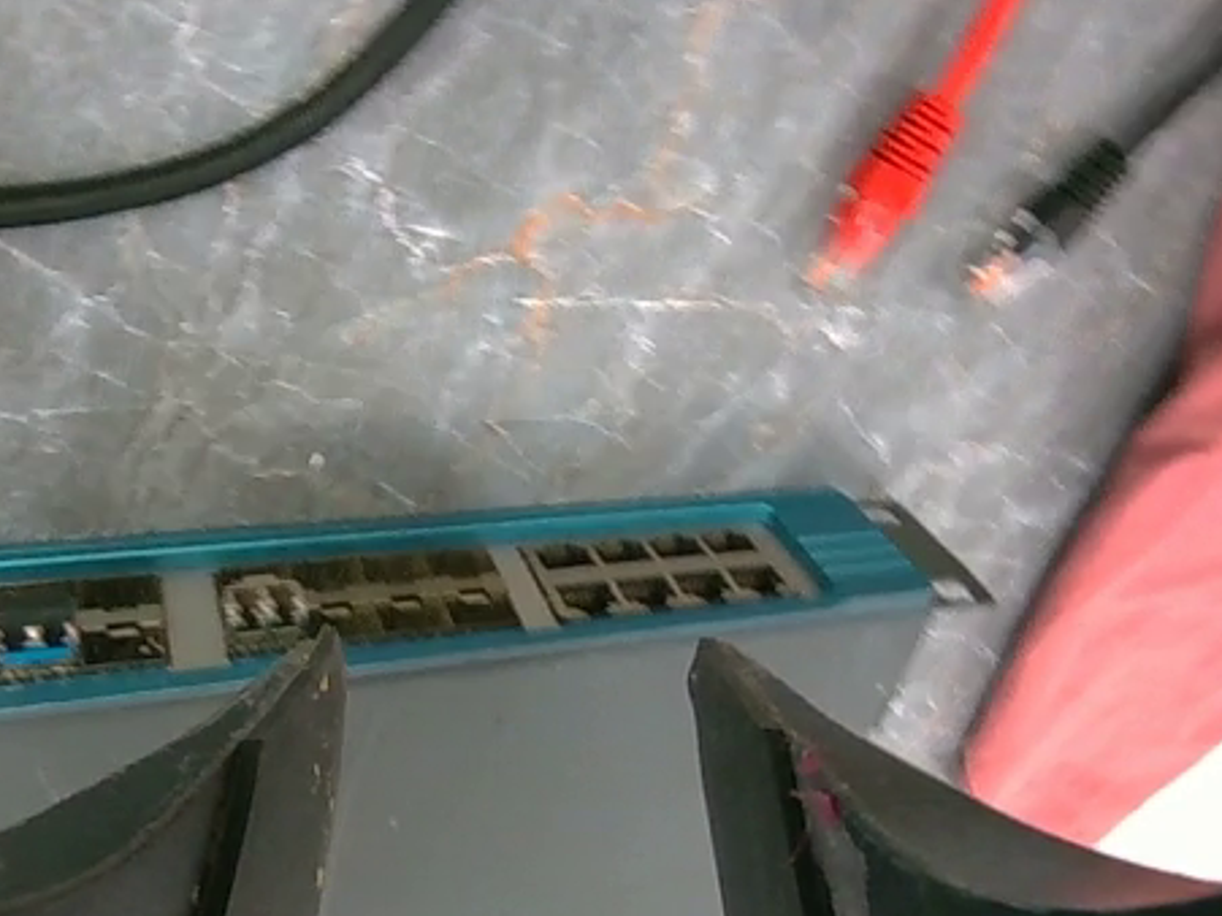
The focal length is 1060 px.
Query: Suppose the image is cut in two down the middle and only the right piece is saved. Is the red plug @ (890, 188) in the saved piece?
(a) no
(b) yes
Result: (b)
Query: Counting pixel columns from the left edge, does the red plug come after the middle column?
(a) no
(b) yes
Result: (b)
